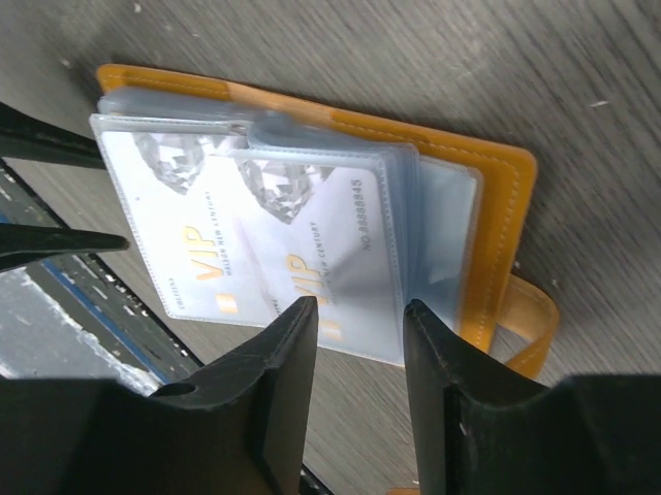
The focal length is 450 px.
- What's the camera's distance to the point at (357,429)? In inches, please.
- 9 in.
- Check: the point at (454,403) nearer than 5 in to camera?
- Yes.
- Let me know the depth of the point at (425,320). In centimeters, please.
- 12 cm.
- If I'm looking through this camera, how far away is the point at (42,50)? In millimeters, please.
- 196 mm.
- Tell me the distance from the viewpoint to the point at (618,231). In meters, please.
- 0.11 m.
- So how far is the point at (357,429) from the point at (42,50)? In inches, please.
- 9 in.
